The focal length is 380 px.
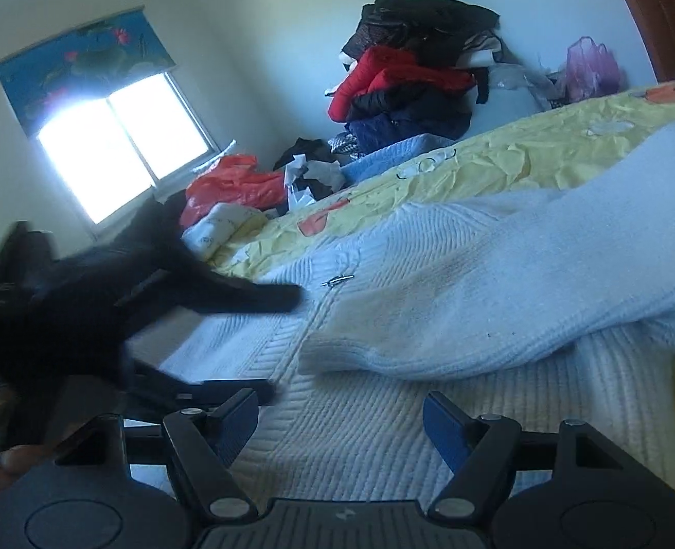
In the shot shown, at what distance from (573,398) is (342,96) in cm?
188.0

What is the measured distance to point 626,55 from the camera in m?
1.317

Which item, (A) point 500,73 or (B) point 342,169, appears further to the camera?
(A) point 500,73

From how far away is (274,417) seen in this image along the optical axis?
0.218m

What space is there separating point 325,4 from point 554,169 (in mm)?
2465

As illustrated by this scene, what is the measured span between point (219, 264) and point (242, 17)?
2.655 metres

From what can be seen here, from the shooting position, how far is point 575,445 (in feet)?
0.235

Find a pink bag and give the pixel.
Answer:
[590, 65]

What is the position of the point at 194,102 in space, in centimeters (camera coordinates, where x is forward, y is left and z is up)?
(251.2, 105.7, 129.0)

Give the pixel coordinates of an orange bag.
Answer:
[235,188]

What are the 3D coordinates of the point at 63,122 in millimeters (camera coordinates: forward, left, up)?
(1842, 1734, 1006)

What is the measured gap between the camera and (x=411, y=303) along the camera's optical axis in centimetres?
23.7

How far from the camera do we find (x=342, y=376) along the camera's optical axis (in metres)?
0.222

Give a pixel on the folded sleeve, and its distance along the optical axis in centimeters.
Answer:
(529,291), 16.1 centimeters

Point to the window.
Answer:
[122, 142]

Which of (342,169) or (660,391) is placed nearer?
(660,391)

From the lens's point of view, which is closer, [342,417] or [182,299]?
[182,299]

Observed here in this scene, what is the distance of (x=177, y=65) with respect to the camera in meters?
2.421

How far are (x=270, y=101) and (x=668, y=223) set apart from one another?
3.089 meters

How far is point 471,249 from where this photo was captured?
239 millimetres

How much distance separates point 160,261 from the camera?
0.140m
